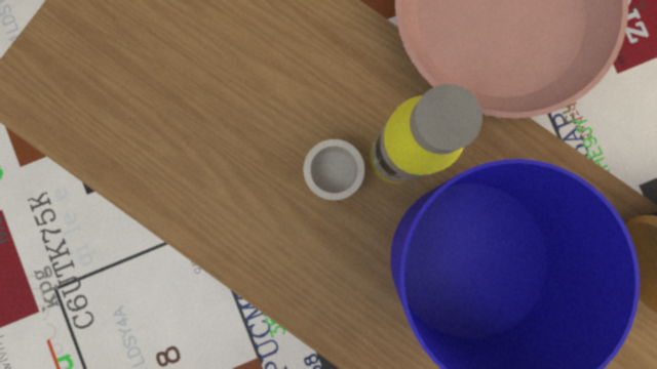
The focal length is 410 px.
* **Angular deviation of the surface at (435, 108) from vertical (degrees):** 90°
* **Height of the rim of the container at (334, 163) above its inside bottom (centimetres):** 2 cm
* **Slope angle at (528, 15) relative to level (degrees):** 0°
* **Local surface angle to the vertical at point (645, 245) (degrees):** 0°
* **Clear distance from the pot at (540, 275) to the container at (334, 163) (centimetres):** 4 cm
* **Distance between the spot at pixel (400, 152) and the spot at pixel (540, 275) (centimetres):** 18 cm
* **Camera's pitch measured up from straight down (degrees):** 3°
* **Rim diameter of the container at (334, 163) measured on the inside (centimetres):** 3 cm
